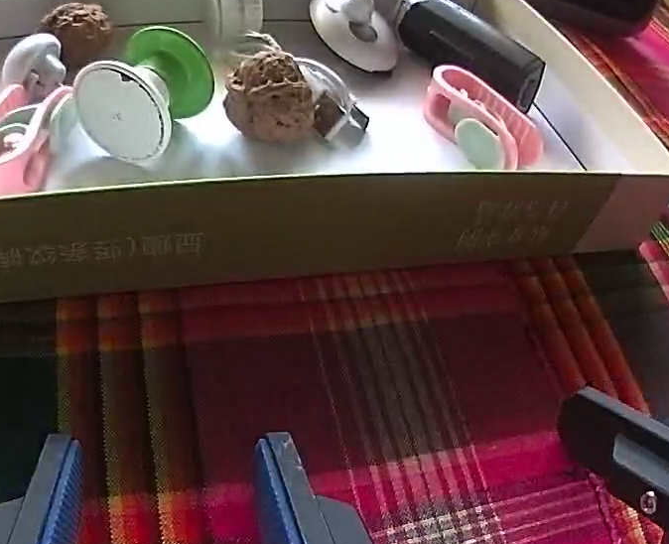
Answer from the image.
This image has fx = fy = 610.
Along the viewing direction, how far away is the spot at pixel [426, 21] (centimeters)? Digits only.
23.5
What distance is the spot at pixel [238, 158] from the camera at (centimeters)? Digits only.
18.8
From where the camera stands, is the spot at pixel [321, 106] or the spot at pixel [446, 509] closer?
spot at pixel [446, 509]
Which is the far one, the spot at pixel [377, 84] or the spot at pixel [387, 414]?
spot at pixel [377, 84]
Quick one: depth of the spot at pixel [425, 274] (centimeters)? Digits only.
17.4
